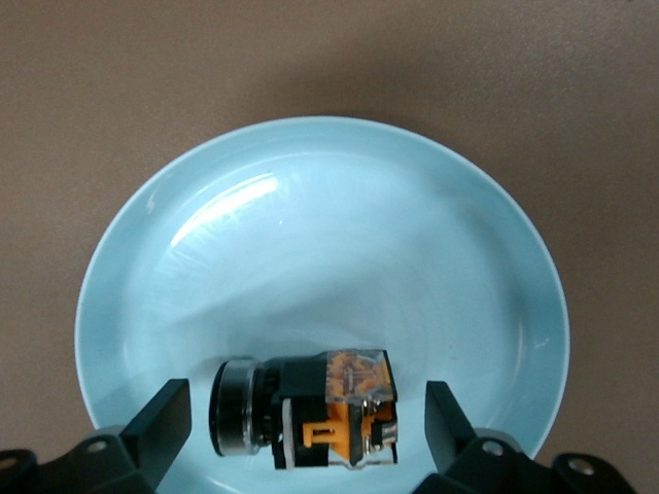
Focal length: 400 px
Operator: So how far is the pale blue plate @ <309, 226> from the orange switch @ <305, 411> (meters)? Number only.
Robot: 0.065
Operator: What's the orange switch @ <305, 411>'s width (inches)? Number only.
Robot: 1.5
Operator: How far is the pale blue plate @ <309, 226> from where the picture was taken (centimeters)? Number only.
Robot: 14.9
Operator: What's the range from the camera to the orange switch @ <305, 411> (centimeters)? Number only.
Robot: 13.7
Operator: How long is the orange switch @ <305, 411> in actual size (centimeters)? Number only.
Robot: 6.6
